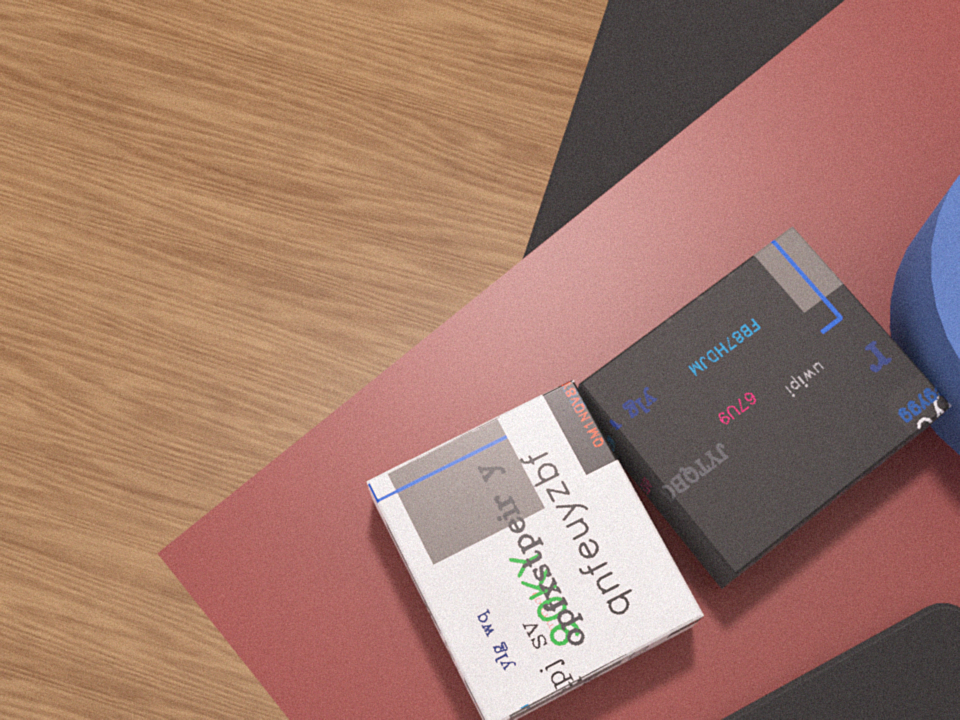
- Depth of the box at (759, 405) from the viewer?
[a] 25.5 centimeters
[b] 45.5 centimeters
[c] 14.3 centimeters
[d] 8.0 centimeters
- [b]
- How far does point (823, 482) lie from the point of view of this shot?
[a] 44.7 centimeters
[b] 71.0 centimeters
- [a]
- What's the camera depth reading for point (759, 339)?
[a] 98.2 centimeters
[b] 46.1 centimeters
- [b]
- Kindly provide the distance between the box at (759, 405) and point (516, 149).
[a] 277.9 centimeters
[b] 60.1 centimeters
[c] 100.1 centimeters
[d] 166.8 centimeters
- [c]
